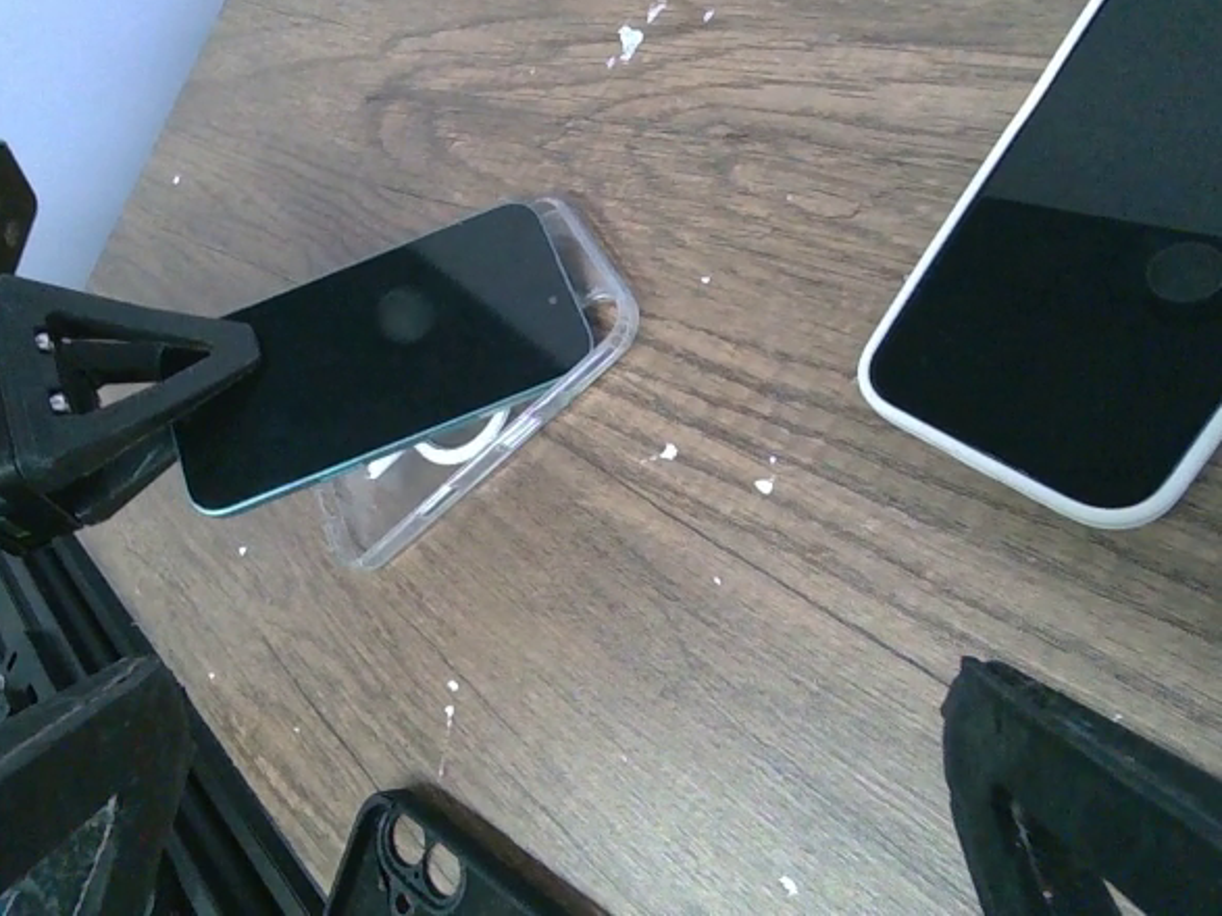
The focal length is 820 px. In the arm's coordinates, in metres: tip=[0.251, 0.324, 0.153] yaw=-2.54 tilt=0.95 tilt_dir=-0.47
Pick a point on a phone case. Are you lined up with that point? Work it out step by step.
Phone case: pixel (1146, 511)
Going straight down, the gripper lands at: (875, 716)
Error right in the image ≈ 0.064 m
Error up in the image ≈ 0.041 m
Image right, in the arm's axes = (cos(yaw), sin(yaw)) = (cos(-2.54), sin(-2.54)) = (-0.824, -0.566)
Image up, in the arm's axes = (-sin(yaw), cos(yaw)) = (0.566, -0.824)
Move = error right * image right + error up * image up = 0.064 * (-0.824, -0.566) + 0.041 * (0.566, -0.824) = (-0.030, -0.070) m
New position = tip + move = (0.251, 0.324) + (-0.030, -0.070) = (0.221, 0.254) m
Length of the move = sqrt((-0.030)^2 + (-0.070)^2) = 0.076 m
Lined up (within 0.02 m)? 0.076 >= 0.02, so no
